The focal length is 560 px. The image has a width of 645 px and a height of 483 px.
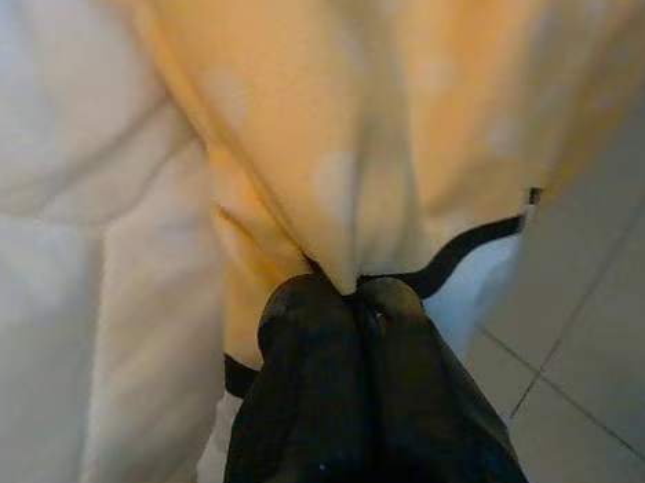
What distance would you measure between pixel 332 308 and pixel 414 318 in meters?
0.011

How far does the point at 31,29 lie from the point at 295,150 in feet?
0.207

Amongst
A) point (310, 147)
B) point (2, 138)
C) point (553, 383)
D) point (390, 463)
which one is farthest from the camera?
point (553, 383)

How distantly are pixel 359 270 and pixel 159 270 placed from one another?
0.158 feet

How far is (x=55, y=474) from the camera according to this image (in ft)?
0.379

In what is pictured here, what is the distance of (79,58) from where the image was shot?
0.356 ft

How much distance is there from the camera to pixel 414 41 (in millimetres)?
99

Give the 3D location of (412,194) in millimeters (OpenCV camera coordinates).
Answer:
(16, -8, 105)

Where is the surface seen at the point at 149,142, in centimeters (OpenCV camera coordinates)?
(-3.5, -2.0, 11.4)

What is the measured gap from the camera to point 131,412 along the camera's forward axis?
0.123 metres

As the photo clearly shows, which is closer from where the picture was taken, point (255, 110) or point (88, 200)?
point (255, 110)

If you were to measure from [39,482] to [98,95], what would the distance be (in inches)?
3.16

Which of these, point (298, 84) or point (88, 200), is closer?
point (298, 84)

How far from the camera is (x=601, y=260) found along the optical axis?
843 mm

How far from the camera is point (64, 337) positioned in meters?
0.112

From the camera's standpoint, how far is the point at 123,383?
12.0 centimetres

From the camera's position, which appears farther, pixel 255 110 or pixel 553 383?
pixel 553 383

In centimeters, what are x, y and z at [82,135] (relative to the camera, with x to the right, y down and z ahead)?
(-4.7, -2.1, 11.0)

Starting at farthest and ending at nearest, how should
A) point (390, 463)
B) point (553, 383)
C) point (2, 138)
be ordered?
point (553, 383)
point (2, 138)
point (390, 463)

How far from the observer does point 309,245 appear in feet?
0.292

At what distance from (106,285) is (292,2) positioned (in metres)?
0.069

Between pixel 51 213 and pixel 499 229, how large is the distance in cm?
9.3

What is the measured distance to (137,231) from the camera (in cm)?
11.5
